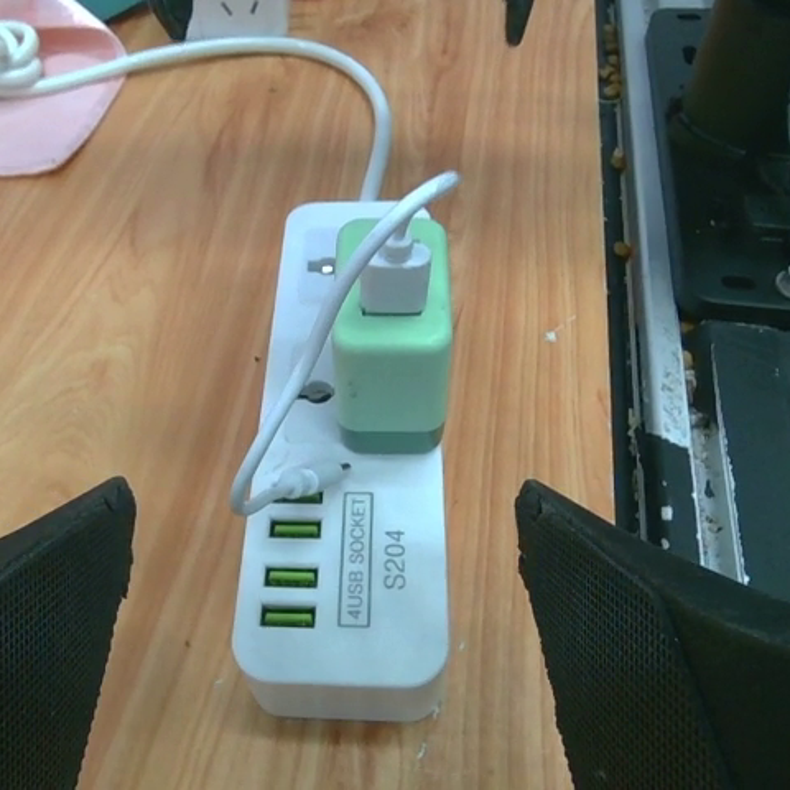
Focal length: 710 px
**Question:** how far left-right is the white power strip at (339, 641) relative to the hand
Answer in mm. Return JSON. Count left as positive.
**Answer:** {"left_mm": -4}

